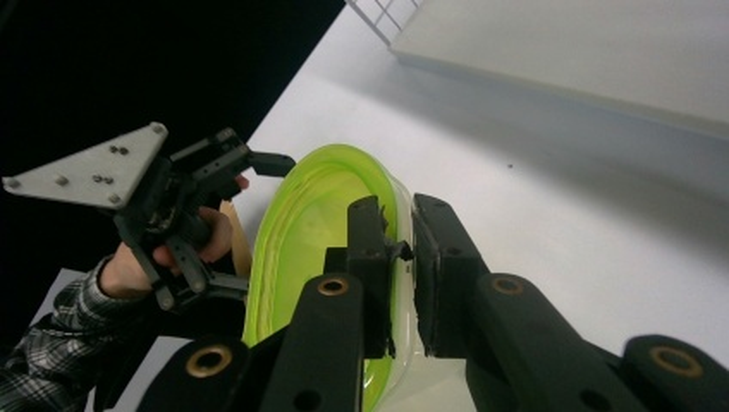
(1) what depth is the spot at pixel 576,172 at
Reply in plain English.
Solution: 18.4 centimetres.
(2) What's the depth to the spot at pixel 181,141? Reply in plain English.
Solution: I'd say 108.7 centimetres.
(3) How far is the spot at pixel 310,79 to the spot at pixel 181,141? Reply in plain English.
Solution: Around 79.1 centimetres, point to point.
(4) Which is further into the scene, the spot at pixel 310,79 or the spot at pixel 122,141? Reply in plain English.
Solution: Probably the spot at pixel 310,79.
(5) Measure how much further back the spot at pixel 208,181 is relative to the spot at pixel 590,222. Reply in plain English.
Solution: The spot at pixel 208,181 is farther by 11.8 centimetres.
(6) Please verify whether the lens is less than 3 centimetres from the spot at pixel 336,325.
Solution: no
